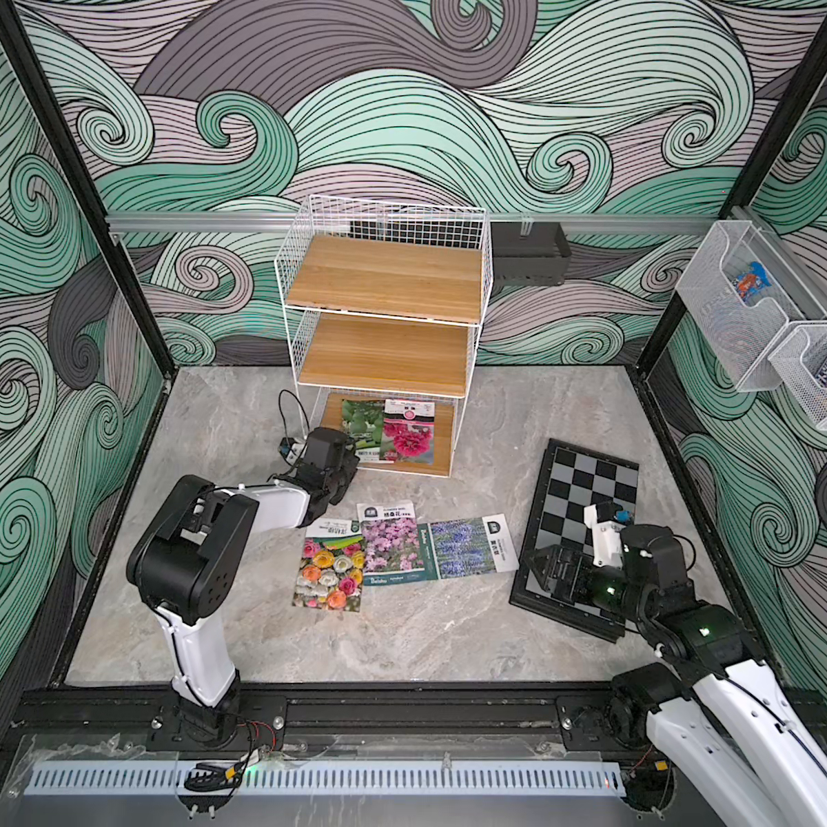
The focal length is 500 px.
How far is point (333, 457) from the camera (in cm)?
80.0
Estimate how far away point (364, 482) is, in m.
1.028
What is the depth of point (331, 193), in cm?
95.7
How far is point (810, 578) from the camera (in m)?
0.799
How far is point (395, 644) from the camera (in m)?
0.825
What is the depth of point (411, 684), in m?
0.799
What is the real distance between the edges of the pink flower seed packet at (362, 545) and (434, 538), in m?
0.135
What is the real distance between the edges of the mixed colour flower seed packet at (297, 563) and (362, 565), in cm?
11.8
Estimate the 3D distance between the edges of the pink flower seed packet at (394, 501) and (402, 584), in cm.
15.8
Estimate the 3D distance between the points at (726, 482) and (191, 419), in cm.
113.0
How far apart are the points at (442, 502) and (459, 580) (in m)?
0.161
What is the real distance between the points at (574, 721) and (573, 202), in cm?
89.1
